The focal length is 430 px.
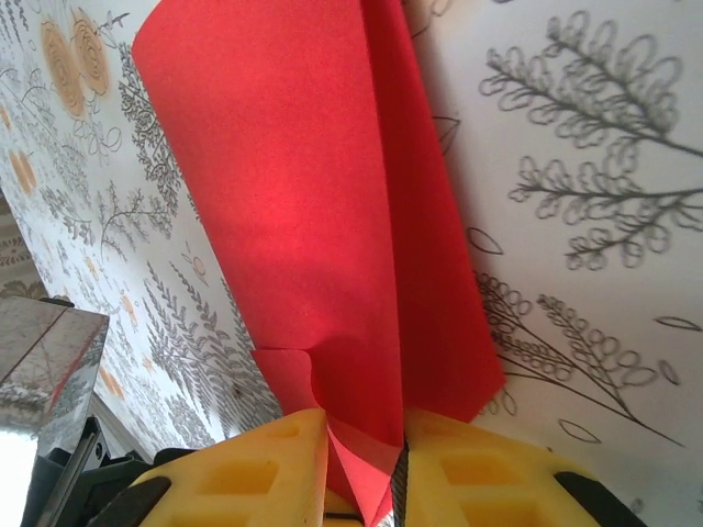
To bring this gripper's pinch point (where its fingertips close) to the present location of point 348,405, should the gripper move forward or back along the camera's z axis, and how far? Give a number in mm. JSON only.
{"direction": "forward", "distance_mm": 25}

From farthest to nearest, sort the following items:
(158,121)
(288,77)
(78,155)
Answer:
(78,155)
(158,121)
(288,77)

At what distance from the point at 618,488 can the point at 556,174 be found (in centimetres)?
5.5

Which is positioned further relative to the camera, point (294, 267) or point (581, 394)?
point (294, 267)

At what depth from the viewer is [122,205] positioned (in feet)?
0.650

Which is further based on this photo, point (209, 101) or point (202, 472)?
point (209, 101)

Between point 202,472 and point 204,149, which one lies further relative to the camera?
point 204,149

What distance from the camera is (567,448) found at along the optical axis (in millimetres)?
77

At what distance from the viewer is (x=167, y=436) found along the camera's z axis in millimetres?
318

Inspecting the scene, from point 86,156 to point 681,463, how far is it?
247 mm

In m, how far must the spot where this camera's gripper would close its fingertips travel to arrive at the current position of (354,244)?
0.040

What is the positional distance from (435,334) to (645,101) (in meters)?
0.053

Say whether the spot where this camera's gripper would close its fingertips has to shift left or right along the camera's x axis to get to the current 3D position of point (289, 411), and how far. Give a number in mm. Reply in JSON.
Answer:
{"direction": "left", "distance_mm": 24}

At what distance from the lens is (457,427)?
7.7 centimetres

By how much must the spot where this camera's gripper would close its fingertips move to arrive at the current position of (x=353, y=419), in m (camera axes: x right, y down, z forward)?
(-0.002, 0.008, 0.025)

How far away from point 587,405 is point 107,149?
0.201 meters

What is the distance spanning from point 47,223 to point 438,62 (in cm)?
38.1

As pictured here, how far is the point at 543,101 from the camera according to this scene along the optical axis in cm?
5.9

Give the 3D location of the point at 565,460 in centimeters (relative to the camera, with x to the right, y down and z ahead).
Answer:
(3.3, 3.1, 6.6)

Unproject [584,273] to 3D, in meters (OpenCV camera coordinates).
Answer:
(0.034, 0.002, 0.064)

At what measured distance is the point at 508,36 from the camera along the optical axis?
59 millimetres

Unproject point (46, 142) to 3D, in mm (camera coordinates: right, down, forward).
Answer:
(-185, -73, 254)

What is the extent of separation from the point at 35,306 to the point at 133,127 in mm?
84

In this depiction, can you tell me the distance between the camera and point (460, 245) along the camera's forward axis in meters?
0.076

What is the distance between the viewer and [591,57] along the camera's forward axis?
2.10 inches

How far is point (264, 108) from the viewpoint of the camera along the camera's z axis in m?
0.098

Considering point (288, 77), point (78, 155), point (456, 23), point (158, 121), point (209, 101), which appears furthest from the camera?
point (78, 155)
